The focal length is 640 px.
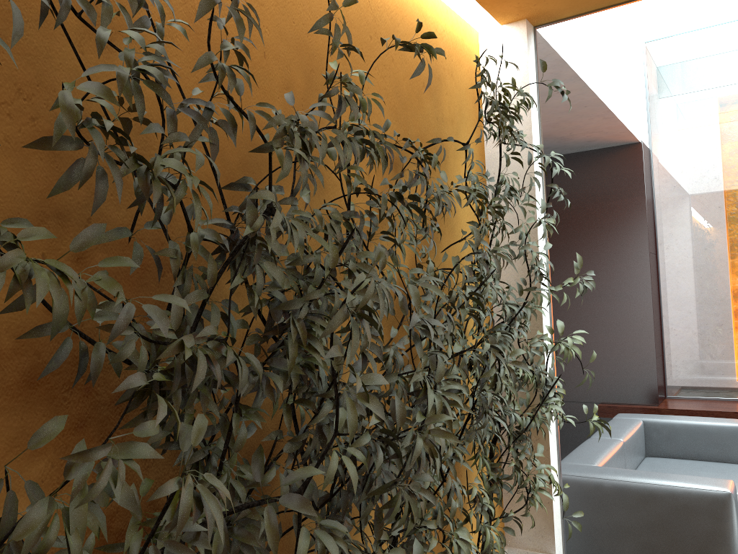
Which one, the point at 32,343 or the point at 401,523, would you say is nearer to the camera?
the point at 32,343

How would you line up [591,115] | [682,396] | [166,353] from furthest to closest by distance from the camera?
[682,396], [591,115], [166,353]

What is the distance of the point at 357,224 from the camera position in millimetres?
2036

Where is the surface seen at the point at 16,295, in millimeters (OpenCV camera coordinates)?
(-664, 35, 1203)

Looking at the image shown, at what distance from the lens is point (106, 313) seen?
3.95 ft

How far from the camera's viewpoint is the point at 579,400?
611 cm

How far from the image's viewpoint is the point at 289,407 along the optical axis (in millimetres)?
1439

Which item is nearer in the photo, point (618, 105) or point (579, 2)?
point (579, 2)

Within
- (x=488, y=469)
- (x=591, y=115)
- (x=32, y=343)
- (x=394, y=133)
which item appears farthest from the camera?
(x=591, y=115)

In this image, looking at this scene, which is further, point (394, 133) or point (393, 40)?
point (393, 40)

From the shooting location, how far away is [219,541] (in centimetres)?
108

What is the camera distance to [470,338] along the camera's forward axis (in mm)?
2970

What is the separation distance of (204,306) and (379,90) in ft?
4.57

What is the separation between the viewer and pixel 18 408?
119 cm

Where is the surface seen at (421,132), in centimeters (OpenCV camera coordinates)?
(22, -60, 267)

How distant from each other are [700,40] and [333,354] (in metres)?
6.29

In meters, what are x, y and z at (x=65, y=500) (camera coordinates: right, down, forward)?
(-0.60, 0.44, 1.26)

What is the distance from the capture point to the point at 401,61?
101 inches

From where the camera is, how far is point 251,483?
1.32 m

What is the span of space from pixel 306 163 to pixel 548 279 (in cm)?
158

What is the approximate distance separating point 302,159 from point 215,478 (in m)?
0.71

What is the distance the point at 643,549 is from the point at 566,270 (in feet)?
10.9

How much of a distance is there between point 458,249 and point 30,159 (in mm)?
1985
